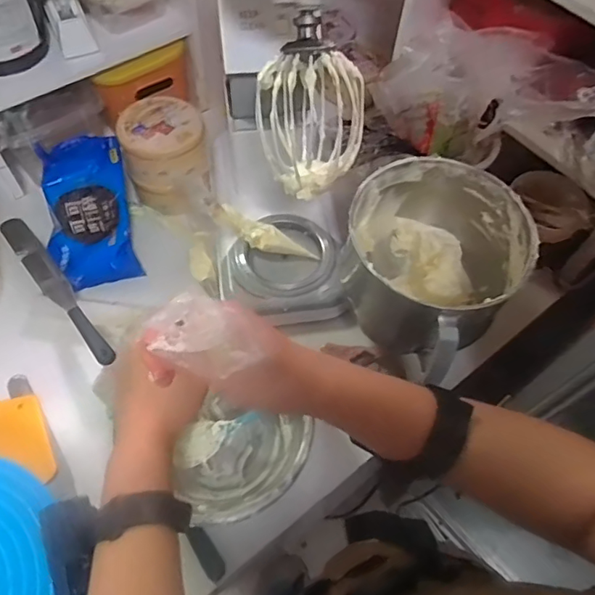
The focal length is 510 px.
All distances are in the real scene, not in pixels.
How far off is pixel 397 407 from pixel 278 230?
19.87 inches

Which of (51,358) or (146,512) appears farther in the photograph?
(51,358)

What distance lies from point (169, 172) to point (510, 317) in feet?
2.047

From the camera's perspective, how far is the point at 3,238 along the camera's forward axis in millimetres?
841

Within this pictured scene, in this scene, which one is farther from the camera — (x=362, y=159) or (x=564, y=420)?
(x=564, y=420)

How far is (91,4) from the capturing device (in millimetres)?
816

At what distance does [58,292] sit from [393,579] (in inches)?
23.55

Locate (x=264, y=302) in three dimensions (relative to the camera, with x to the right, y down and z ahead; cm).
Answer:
(-4.9, 0.8, 75.6)

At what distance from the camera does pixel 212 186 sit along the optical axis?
3.016 feet

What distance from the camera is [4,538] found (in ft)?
1.675

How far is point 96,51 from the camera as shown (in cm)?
82.1

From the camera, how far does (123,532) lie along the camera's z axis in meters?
0.358

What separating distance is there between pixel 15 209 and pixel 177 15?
1.408 feet

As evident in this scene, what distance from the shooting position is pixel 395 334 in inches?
27.32

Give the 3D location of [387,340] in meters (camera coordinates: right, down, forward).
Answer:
(0.123, 0.059, 0.703)

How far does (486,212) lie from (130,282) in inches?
21.19

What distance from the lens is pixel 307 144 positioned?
677 millimetres

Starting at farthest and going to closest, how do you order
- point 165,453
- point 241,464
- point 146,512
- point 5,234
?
point 5,234 > point 241,464 > point 165,453 > point 146,512

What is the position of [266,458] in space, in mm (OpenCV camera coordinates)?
(-41, 213, 678)

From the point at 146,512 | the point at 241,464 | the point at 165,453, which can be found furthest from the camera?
the point at 241,464

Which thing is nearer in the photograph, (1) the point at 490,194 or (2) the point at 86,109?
(1) the point at 490,194

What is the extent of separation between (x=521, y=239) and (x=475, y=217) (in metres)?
0.090

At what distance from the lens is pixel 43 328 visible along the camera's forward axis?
73.7cm
